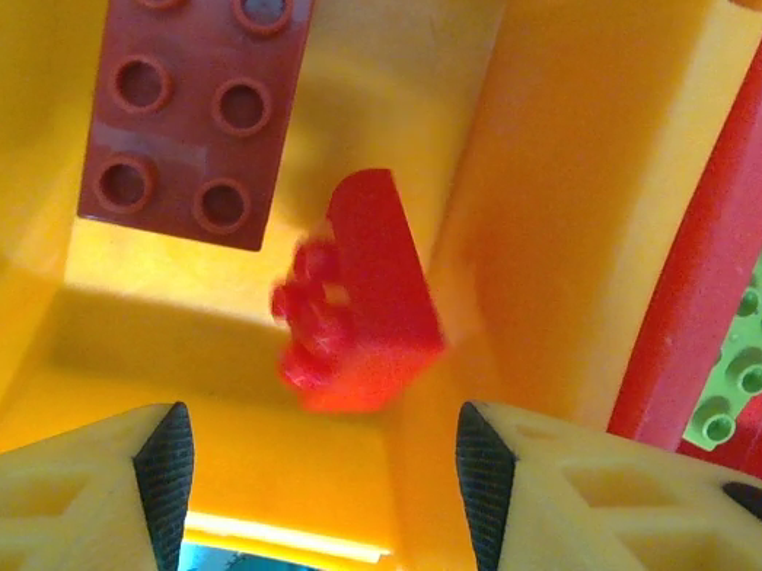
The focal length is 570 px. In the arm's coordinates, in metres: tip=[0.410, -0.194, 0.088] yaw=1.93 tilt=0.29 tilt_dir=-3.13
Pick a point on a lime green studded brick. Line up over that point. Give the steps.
Lime green studded brick: at (740, 375)
Going straight down, the gripper lands at: (313, 376)
Gap right in the picture ≈ 0.117 m
Gap up in the picture ≈ -0.018 m
Picture right, in the arm's axes = (cos(yaw), sin(yaw)) = (cos(1.93), sin(1.93)) = (-0.352, 0.936)
Picture up, in the arm's axes = (-sin(yaw), cos(yaw)) = (-0.936, -0.352)
Move = gap right * picture right + gap up * picture up = 0.117 * (-0.352, 0.936) + (-0.018) * (-0.936, -0.352) = (-0.024, 0.116) m
Goal = tip + move = (0.410, -0.194) + (-0.024, 0.116) = (0.386, -0.078) m
Length of the move = sqrt((-0.024)^2 + 0.116^2) = 0.118 m
Lined up before the move (within 0.02 m)? 0.118 >= 0.02, so no
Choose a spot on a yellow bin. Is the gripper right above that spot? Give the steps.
Yellow bin: at (533, 40)
Going straight down, the gripper lands at: (313, 376)
Gap right in the picture ≈ 0.052 m
Gap up in the picture ≈ 0.068 m
Picture right, in the arm's axes = (cos(yaw), sin(yaw)) = (cos(1.93), sin(1.93)) = (-0.352, 0.936)
Picture up, in the arm's axes = (-sin(yaw), cos(yaw)) = (-0.936, -0.352)
Move = gap right * picture right + gap up * picture up = 0.052 * (-0.352, 0.936) + 0.068 * (-0.936, -0.352) = (-0.082, 0.025) m
Goal = tip + move = (0.410, -0.194) + (-0.082, 0.025) = (0.328, -0.169) m
Length of the move = sqrt((-0.082)^2 + 0.025^2) = 0.086 m
Lined up (within 0.02 m)? 0.086 >= 0.02, so no
